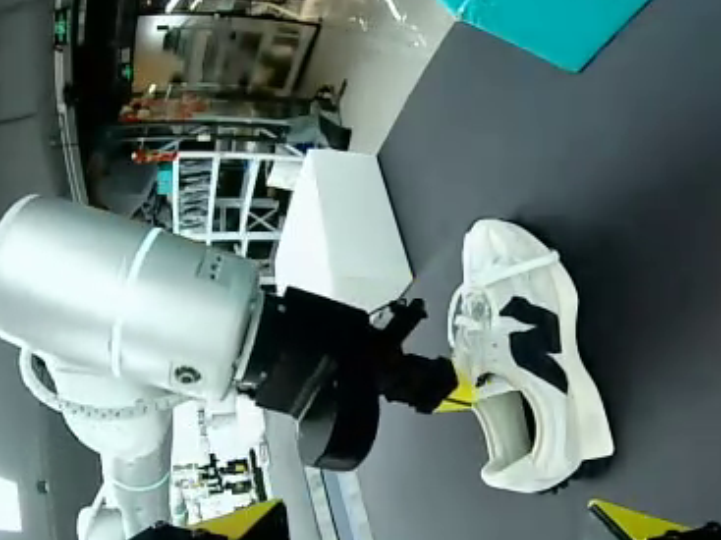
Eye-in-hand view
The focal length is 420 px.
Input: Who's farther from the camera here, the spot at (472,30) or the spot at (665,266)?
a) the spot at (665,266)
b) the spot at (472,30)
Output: b
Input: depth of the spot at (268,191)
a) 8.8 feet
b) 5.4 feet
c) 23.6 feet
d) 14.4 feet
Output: d
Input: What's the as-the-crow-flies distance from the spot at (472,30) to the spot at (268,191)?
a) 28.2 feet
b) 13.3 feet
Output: b
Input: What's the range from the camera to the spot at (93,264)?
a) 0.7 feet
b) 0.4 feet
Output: a
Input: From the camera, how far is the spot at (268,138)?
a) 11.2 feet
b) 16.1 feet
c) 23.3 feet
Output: a
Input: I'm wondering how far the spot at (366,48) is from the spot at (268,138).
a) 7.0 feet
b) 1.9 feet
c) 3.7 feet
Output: c
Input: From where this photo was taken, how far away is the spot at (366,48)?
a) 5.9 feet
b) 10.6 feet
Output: b
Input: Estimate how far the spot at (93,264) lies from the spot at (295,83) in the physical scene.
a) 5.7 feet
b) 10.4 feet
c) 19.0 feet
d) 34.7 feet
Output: c
